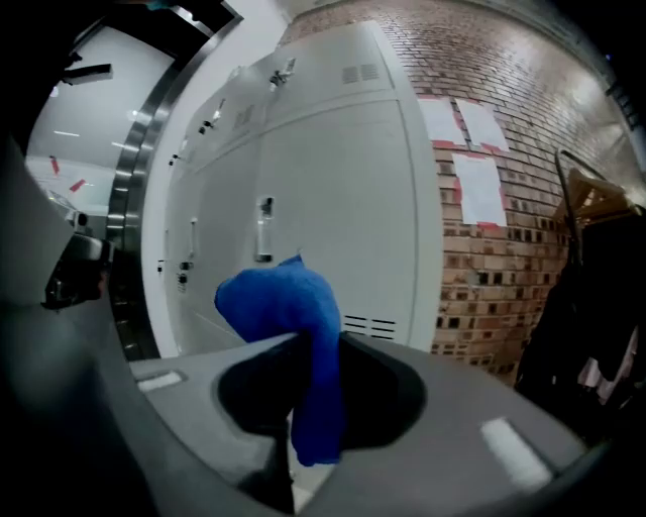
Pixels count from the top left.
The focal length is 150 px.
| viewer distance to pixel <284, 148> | 227 mm |
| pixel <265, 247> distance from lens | 244 mm |
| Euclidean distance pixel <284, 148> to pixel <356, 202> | 168 mm |
